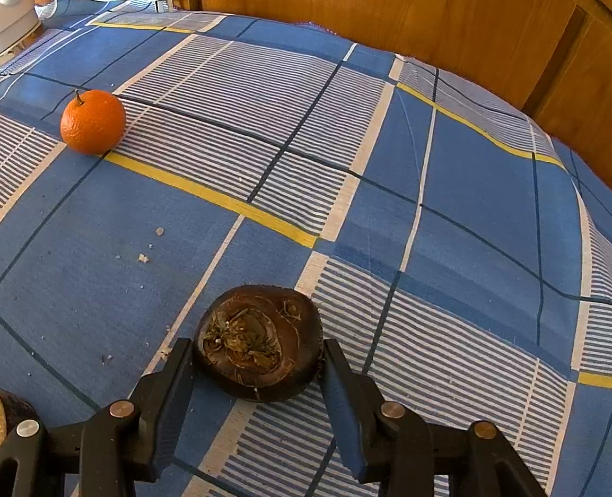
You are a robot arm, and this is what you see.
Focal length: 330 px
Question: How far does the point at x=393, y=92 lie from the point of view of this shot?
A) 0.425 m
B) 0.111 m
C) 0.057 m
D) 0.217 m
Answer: D

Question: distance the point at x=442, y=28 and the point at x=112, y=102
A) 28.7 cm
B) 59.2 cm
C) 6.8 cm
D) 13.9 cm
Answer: A

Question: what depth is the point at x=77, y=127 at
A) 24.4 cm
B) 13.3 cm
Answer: B

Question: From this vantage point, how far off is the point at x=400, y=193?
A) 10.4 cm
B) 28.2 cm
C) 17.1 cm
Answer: C

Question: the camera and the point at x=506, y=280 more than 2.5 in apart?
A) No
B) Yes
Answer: B

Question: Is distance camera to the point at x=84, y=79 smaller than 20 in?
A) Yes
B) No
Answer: A

